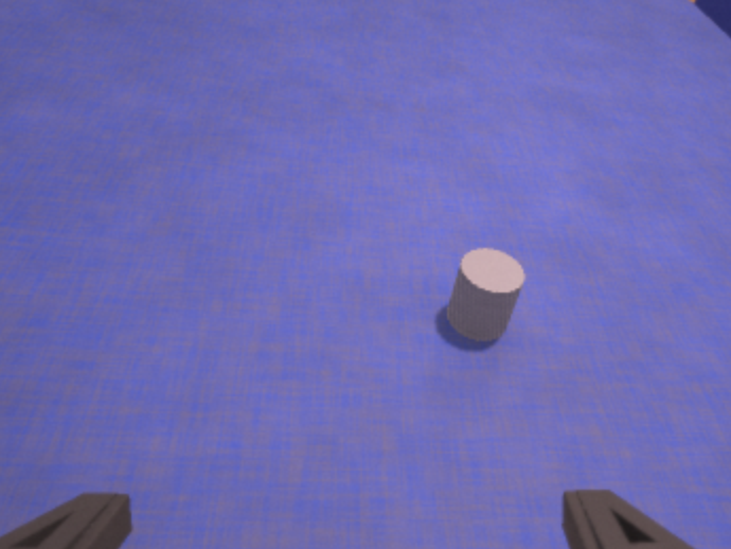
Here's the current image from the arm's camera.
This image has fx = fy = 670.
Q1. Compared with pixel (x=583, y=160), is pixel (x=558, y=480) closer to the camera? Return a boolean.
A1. true

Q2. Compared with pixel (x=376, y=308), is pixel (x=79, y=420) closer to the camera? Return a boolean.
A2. true

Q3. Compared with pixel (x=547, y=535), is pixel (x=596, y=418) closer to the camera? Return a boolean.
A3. false

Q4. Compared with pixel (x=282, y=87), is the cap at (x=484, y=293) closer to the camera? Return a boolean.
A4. true

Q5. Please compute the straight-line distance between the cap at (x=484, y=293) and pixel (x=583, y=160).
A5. 199 mm

